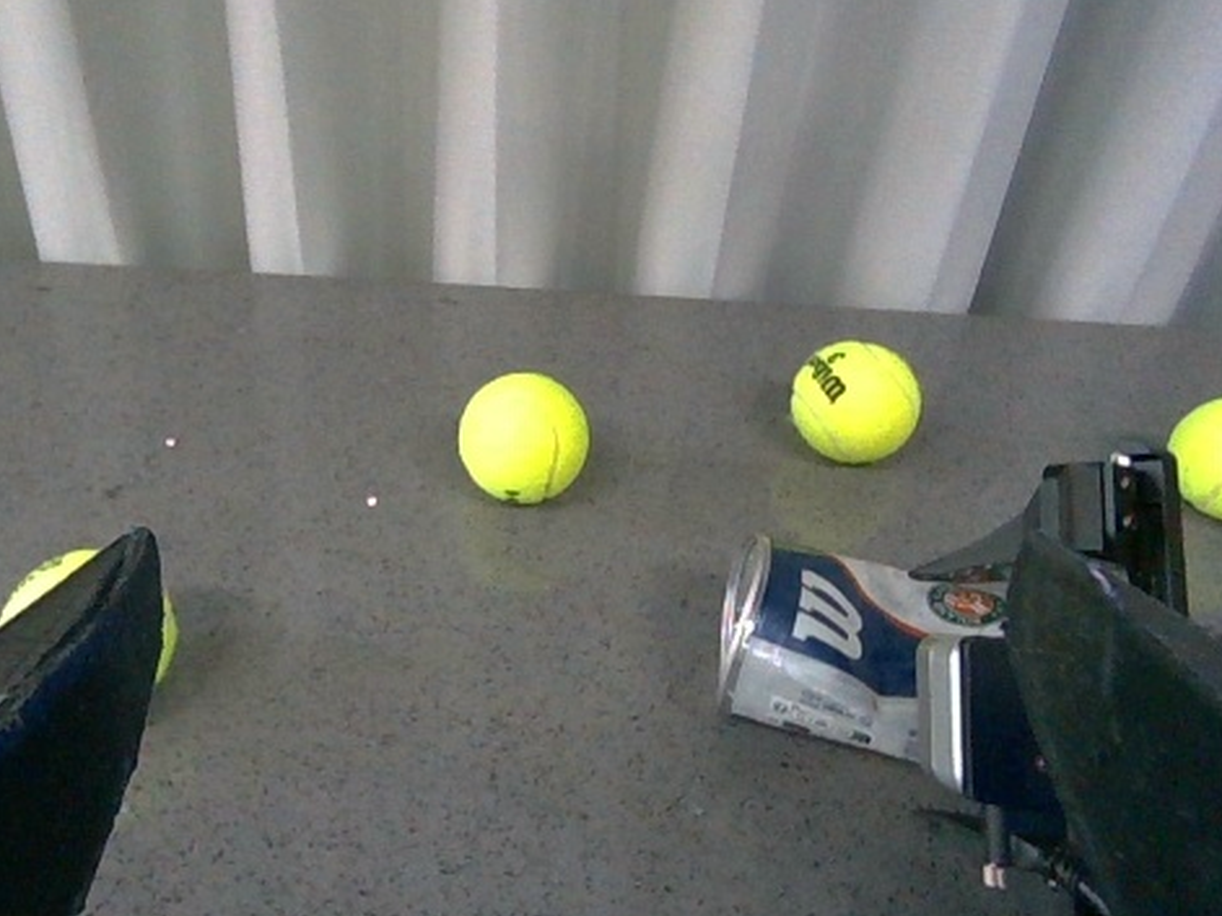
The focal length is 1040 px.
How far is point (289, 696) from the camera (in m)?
0.43
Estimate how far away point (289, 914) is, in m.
0.35
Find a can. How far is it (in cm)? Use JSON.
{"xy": [826, 629], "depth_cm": 38.6}
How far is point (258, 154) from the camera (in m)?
0.70
